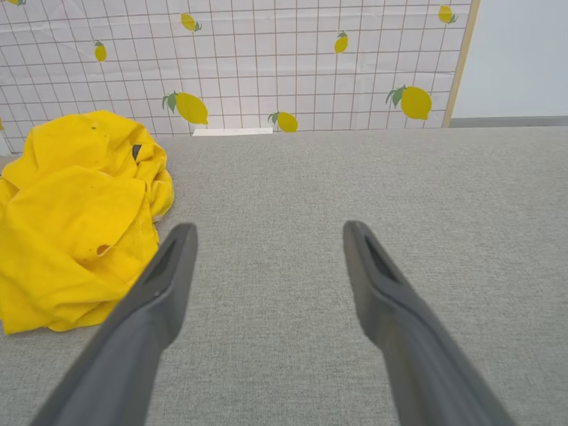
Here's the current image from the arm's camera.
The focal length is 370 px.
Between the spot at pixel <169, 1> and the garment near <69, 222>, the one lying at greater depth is the spot at pixel <169, 1>.
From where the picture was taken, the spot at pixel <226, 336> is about 0.237 meters away.
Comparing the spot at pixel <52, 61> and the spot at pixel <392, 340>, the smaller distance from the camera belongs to the spot at pixel <392, 340>.
